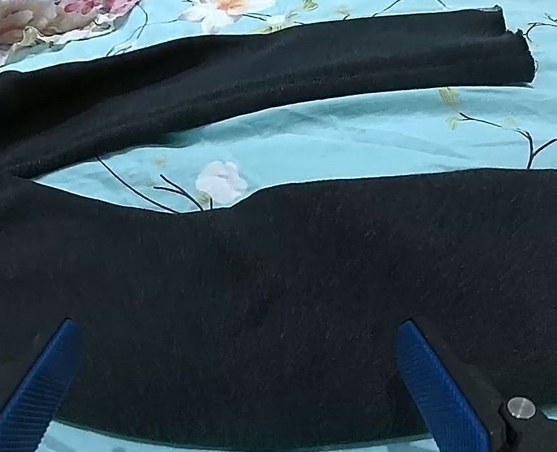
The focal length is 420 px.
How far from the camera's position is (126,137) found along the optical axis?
27.2 cm

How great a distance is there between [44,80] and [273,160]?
0.206 m

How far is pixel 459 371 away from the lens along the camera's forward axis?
87mm

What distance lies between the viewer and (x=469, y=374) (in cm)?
8.6

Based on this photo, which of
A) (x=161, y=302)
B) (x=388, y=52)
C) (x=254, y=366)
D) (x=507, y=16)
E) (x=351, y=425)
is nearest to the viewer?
(x=351, y=425)

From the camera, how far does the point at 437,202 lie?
0.166 meters

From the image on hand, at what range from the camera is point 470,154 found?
20.2cm

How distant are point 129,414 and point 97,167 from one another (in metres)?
0.179

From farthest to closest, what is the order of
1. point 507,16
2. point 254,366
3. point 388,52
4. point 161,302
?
point 507,16 → point 388,52 → point 161,302 → point 254,366

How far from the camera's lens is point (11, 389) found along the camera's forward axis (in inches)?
2.85

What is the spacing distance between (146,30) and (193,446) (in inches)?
15.97

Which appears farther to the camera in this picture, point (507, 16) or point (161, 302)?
point (507, 16)

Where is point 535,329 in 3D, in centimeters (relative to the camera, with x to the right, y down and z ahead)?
(9.4, 3.9, 12.8)

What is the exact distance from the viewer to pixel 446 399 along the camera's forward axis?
3.32 inches

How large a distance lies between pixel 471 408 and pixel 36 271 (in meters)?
0.221

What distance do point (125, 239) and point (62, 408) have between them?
0.097 m

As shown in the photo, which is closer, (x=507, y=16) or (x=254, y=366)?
(x=254, y=366)

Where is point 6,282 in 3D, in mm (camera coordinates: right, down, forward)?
(-156, 35, 203)

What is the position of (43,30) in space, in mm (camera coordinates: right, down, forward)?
(-295, -249, 427)

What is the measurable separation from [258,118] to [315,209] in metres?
0.102

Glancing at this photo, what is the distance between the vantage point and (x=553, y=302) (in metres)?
0.131

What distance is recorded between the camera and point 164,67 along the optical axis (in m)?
0.315

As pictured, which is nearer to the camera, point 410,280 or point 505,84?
point 410,280
